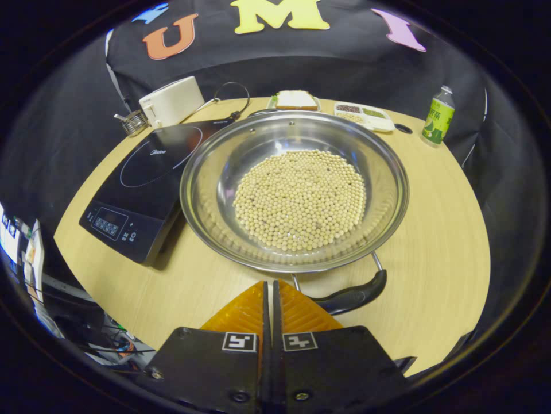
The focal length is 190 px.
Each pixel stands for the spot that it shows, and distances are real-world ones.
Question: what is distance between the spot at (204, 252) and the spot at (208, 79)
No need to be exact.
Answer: Approximately 77 cm.

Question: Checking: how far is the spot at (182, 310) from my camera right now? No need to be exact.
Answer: Approximately 17 cm.

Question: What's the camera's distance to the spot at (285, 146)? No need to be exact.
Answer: Approximately 29 cm.

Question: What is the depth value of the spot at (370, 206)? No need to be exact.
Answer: Approximately 21 cm.

